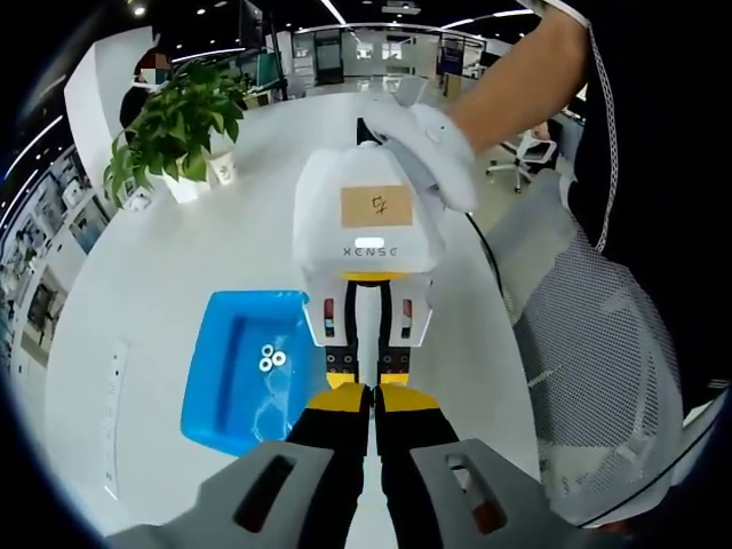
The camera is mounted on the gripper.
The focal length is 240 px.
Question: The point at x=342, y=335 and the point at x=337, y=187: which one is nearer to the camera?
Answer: The point at x=337, y=187

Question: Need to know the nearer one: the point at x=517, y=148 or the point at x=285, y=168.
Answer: The point at x=285, y=168

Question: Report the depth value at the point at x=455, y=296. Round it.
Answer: 29 centimeters

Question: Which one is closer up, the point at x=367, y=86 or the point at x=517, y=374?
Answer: The point at x=517, y=374

